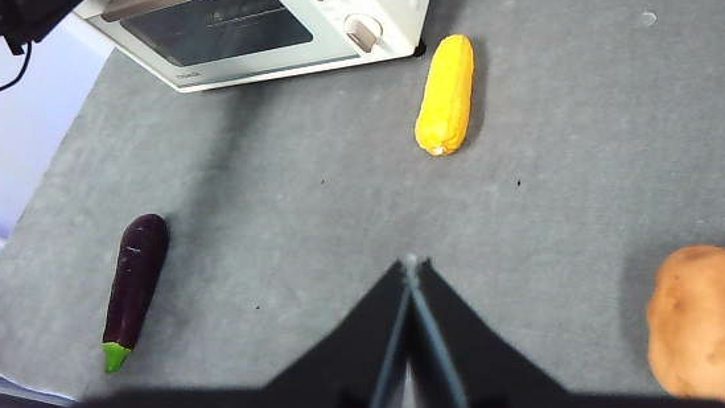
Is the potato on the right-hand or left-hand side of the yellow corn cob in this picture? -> right
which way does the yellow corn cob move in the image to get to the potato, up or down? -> down
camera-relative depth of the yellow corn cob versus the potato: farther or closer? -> farther
